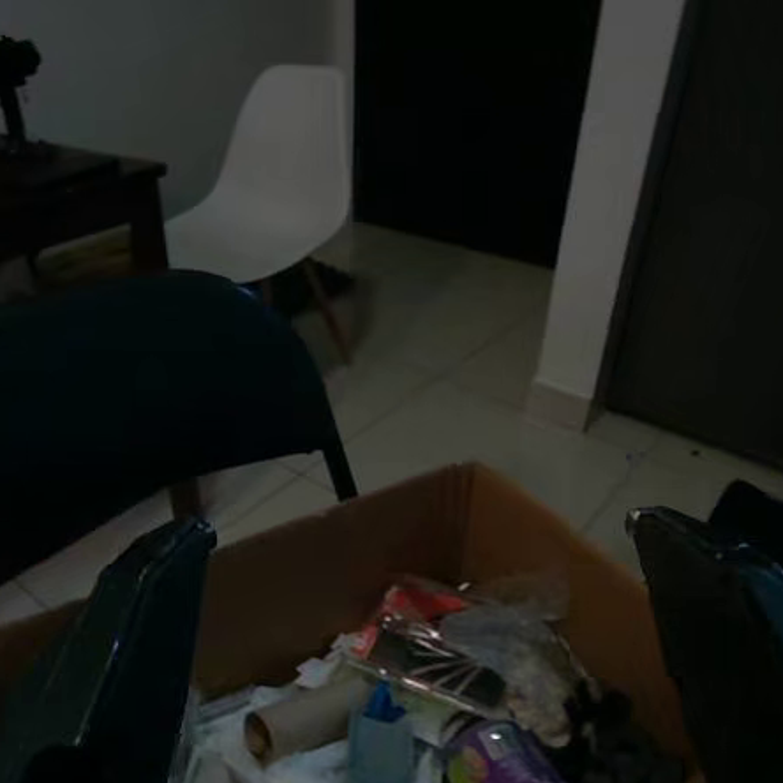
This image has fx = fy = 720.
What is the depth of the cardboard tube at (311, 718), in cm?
51.8
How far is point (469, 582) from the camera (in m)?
0.663
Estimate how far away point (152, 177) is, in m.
1.019
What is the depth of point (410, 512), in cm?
61.0
